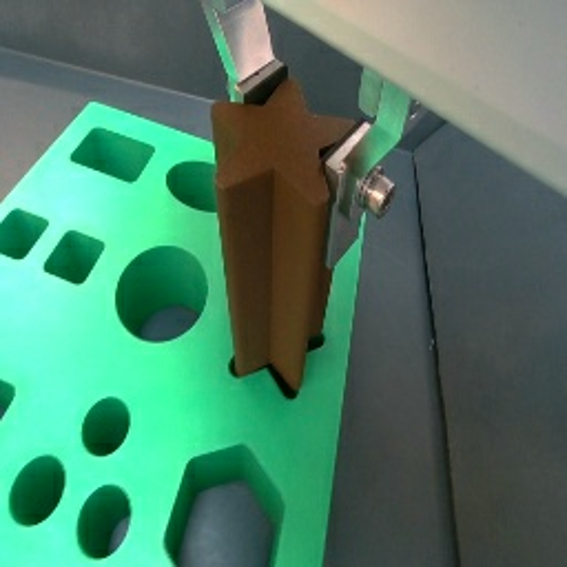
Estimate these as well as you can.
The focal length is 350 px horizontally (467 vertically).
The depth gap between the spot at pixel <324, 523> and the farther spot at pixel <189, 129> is 200 mm.
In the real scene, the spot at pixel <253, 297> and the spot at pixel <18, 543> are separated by 119 mm, point to point.
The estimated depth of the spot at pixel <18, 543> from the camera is 137 mm.
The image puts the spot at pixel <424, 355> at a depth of 261 mm.
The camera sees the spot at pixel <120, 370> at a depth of 176 mm.
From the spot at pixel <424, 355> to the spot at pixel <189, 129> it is 274 mm.
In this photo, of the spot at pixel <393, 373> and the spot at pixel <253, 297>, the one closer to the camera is the spot at pixel <253, 297>.
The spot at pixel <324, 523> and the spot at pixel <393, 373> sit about 120 mm from each other.
